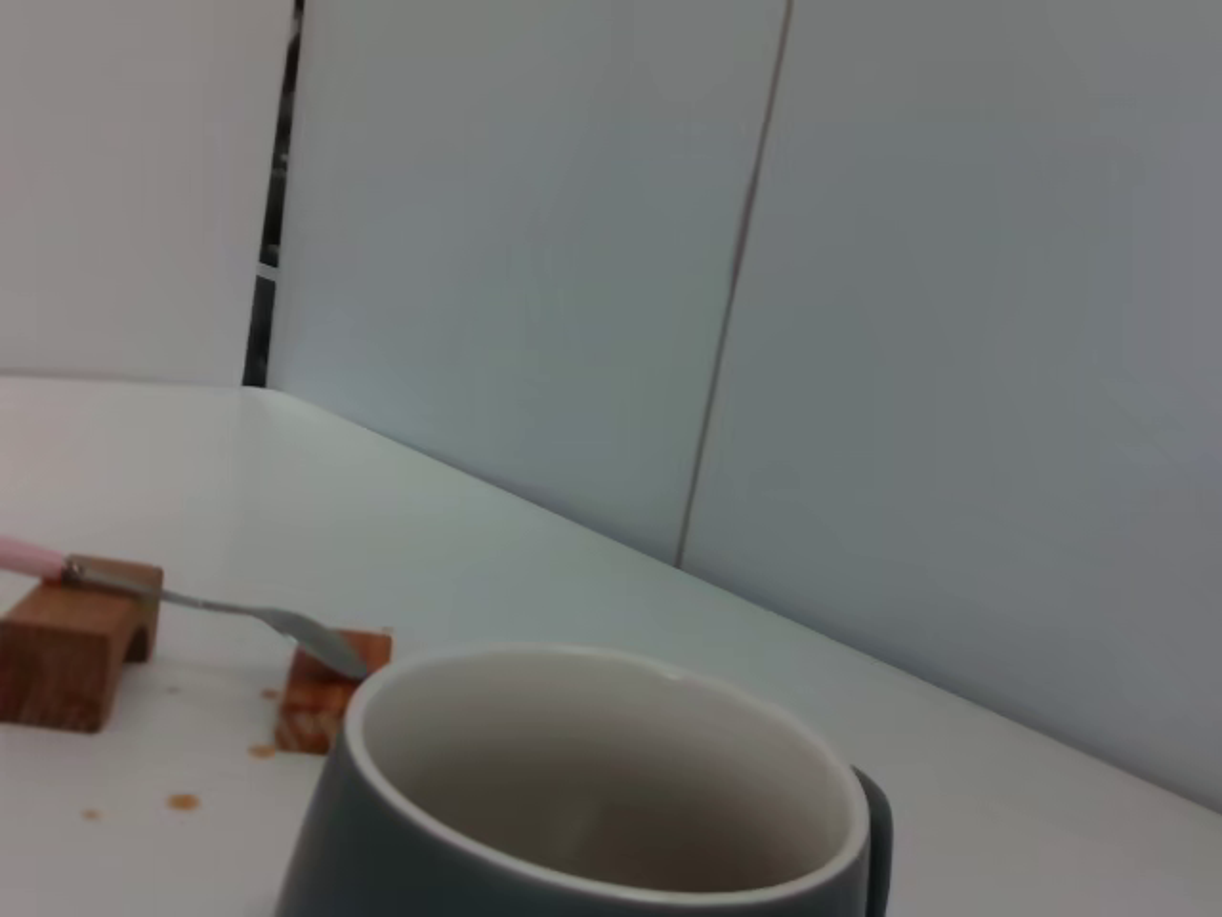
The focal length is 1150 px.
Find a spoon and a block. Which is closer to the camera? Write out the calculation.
Spoon: at (319, 640), depth ≈ 35.1 cm
Block: at (69, 639), depth ≈ 31.5 cm
Comparison: 31.5 < 35.1
Answer: block
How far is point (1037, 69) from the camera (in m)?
0.479
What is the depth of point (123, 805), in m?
0.294
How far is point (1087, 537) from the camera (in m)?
0.477
